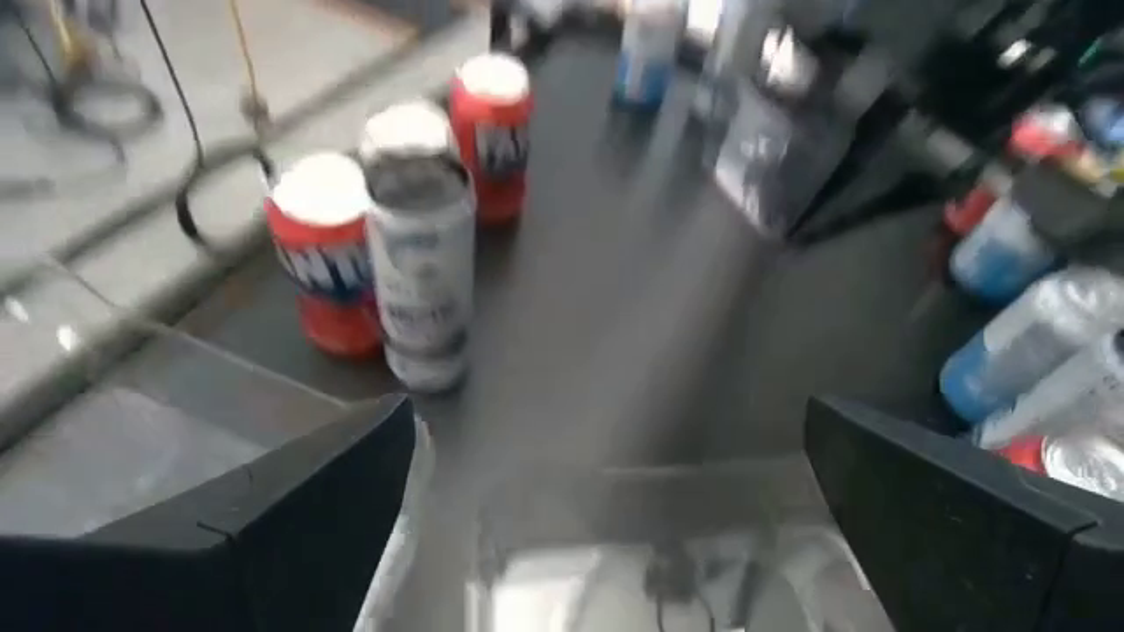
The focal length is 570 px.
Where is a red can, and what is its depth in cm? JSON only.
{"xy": [489, 97], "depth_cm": 41.9}
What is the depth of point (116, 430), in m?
0.344
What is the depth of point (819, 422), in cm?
10.3
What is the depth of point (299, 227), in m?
0.312
